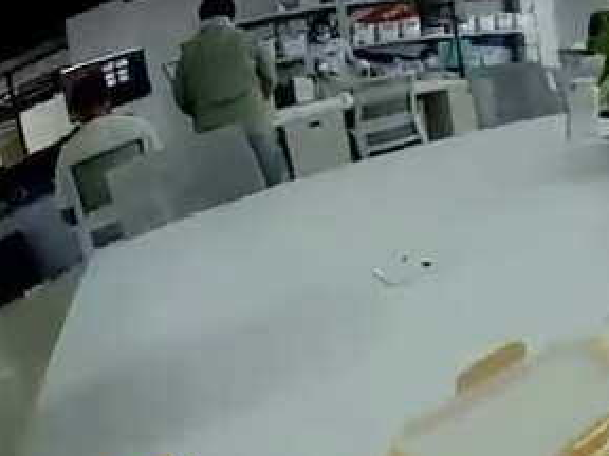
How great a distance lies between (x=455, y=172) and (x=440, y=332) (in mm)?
536

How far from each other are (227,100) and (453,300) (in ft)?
6.955

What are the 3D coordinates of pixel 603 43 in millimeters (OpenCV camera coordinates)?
(520, -362, 638)

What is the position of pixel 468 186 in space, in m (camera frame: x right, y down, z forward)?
(0.283, -0.075, 0.743)

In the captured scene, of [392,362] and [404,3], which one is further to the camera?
[404,3]

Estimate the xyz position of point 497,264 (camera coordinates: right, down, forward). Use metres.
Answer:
(0.216, 0.041, 0.468)

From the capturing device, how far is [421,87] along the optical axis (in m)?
3.286

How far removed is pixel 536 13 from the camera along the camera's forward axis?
5.922 metres

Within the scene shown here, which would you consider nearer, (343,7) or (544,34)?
(343,7)

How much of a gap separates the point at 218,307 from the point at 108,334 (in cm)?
17.6

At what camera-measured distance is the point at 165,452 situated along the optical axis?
1.098 ft

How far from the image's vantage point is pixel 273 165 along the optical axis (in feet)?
8.101

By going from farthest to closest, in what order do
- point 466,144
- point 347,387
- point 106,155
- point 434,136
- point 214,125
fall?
point 434,136 → point 214,125 → point 106,155 → point 466,144 → point 347,387

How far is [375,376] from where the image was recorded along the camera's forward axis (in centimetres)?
35.4

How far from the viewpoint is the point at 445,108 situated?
3.228 m

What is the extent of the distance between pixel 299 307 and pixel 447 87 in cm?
306.1

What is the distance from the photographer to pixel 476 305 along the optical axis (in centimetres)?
40.6

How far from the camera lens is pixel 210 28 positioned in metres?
2.274

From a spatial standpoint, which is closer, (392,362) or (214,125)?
(392,362)

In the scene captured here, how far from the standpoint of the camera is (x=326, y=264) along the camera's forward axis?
590 millimetres

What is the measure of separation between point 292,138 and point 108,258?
217.9 centimetres

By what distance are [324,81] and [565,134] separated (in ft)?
14.338

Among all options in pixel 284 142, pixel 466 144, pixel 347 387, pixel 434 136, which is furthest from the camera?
pixel 434 136
